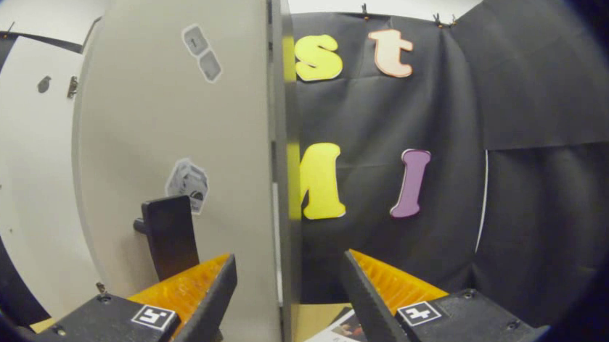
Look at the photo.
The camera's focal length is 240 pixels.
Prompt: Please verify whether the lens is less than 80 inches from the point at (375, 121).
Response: yes

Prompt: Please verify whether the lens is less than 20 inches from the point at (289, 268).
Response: yes

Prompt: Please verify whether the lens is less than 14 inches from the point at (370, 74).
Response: no

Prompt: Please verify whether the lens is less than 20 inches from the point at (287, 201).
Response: yes

